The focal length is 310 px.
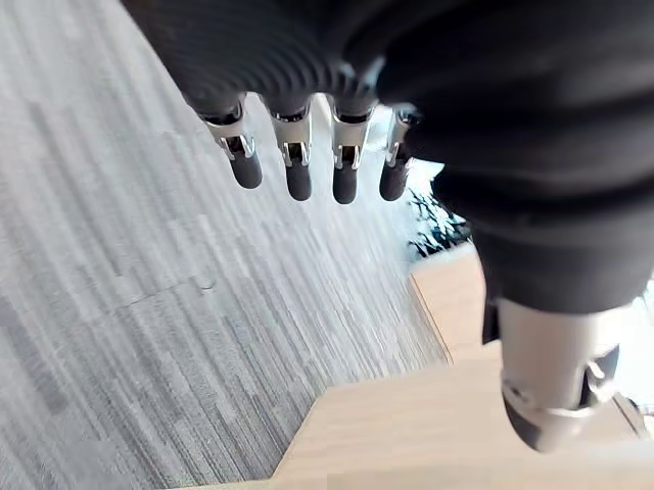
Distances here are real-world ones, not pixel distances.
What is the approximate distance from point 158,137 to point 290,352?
0.883 m

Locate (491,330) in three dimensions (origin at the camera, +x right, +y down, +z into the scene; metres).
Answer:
(0.035, 0.017, 0.070)

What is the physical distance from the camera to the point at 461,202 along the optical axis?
61 mm

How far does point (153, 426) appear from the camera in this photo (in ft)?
2.220

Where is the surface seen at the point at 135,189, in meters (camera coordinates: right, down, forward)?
(-0.563, -0.180, 0.869)

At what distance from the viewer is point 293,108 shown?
0.106m

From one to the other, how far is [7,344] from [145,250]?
0.345 meters

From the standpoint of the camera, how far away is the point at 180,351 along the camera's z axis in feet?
2.613

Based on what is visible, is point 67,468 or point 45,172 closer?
point 67,468

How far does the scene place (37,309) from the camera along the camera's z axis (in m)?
0.581

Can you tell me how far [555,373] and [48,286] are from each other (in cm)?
82.5

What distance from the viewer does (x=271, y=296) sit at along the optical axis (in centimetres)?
122.3

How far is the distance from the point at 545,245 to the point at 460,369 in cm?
93.9

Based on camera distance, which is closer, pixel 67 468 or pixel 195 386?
pixel 67 468

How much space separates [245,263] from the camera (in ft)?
3.833

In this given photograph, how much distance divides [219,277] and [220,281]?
0.046ft

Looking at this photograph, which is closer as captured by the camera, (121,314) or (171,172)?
(121,314)

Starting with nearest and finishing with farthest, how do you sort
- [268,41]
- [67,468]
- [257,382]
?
[268,41] < [67,468] < [257,382]

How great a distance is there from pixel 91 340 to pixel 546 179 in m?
0.822

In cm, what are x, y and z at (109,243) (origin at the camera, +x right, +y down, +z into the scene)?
(-54.7, -2.4, 74.9)

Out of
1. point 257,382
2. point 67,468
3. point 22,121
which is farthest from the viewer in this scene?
point 257,382

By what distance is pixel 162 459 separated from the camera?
66.4cm

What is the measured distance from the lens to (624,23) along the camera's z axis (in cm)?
3.6
